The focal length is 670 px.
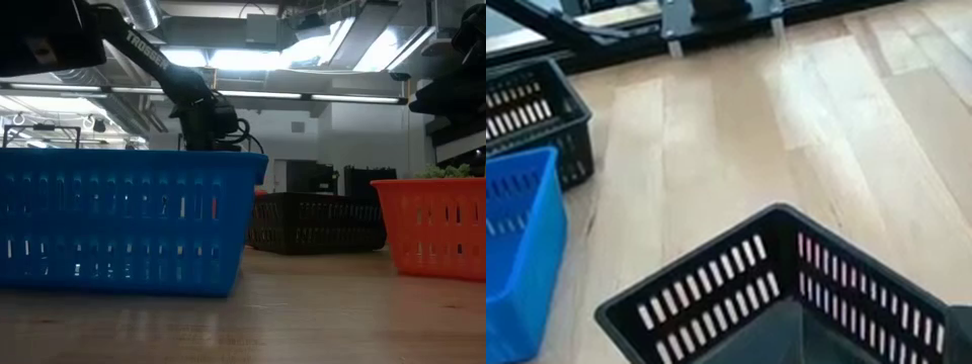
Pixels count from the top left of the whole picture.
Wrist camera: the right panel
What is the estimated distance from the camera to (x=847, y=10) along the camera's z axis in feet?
2.410

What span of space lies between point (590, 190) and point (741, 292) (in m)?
0.209

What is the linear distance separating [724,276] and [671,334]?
40 millimetres

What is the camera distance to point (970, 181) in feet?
1.394

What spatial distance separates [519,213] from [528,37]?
0.408 metres

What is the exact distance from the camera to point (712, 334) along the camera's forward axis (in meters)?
0.352

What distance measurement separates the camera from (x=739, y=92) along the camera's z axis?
618mm

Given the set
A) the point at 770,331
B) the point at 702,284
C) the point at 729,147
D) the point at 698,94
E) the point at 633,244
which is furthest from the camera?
the point at 698,94

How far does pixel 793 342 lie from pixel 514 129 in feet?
2.104

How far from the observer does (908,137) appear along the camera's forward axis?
48.6 cm

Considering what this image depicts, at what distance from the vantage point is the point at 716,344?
1.166 ft

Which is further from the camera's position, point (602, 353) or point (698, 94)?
point (698, 94)

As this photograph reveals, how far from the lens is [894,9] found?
704 millimetres

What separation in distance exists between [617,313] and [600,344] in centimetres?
6.3

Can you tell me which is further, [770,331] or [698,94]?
[698,94]

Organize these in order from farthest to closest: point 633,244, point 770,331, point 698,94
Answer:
1. point 698,94
2. point 633,244
3. point 770,331

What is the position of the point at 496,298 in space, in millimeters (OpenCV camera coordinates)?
(-118, 61, 355)

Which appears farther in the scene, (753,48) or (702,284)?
(753,48)

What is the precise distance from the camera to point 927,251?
37.7 centimetres

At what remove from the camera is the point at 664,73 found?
69.9 centimetres

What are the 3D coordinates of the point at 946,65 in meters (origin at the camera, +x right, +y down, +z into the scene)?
(0.189, -0.102, 0.571)

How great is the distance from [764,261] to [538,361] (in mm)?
138

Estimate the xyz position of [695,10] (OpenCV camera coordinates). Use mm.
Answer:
(-33, -183, 748)
